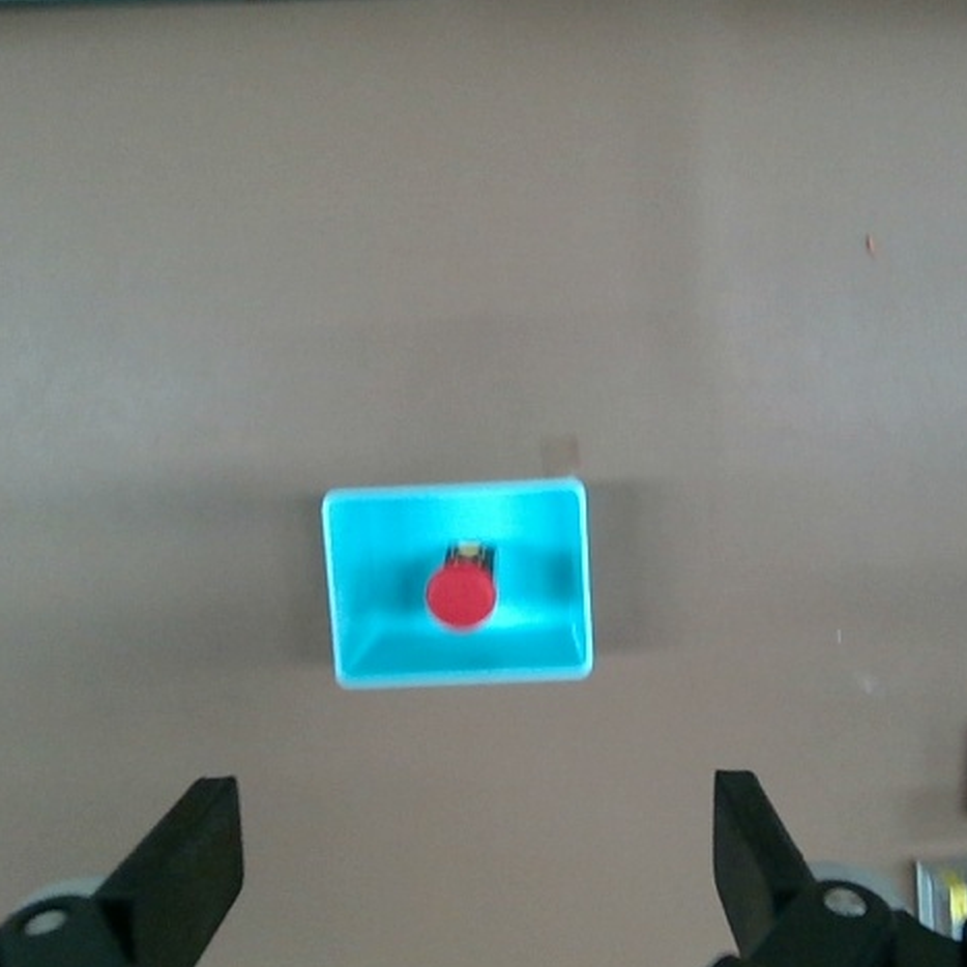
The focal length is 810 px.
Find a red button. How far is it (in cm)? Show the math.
Pixel: (458, 593)
Edges: (427, 596), (495, 596)
Apparent size = 495 − 427 = 68 px
True size ≈ 3.7 cm
Distance = focal length × true size ÷ apparent size = 810 × 3.7 ÷ 68 = 44.1 cm
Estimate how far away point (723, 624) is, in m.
0.515
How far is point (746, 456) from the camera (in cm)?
50.3
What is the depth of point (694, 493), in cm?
50.6
